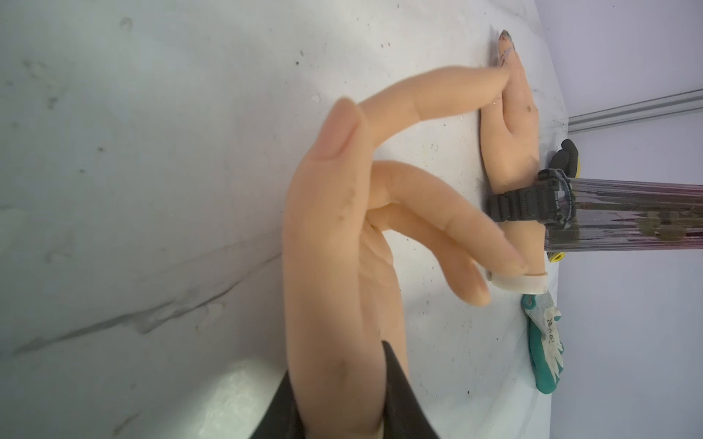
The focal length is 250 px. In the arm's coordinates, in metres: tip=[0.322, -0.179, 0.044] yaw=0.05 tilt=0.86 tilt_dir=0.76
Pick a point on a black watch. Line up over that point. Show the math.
Black watch: at (543, 202)
Going straight down, the gripper lands at: (305, 332)
Gap right in the image ≈ 0.212 m
Gap up in the image ≈ 0.067 m
Image right, in the arm's axes = (cos(yaw), sin(yaw)) = (cos(0.05), sin(0.05)) = (0.999, 0.050)
Image up, in the arm's axes = (-sin(yaw), cos(yaw)) = (-0.050, 0.999)
Move = gap right × image right + gap up × image up = 0.212 × (0.999, 0.050) + 0.067 × (-0.050, 0.999) = (0.208, 0.078) m
Target = tip + move = (0.322, -0.179) + (0.208, 0.078) = (0.530, -0.101) m
Length of the move = √(0.208² + 0.078²) = 0.222 m
Lined up before moving (within 0.02 m)? 0.222 ≥ 0.02, so no
